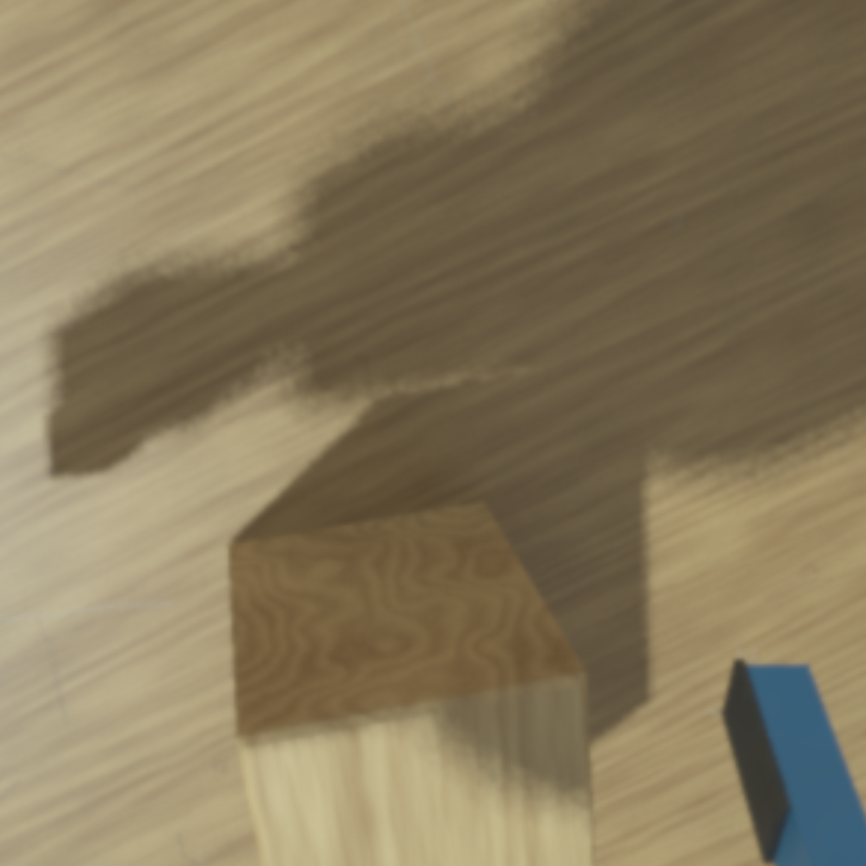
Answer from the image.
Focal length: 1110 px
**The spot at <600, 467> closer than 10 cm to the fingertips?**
yep

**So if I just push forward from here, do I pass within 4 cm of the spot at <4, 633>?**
nope

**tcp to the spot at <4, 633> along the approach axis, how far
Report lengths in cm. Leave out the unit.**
3.1

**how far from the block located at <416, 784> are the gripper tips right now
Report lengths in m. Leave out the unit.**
0.014

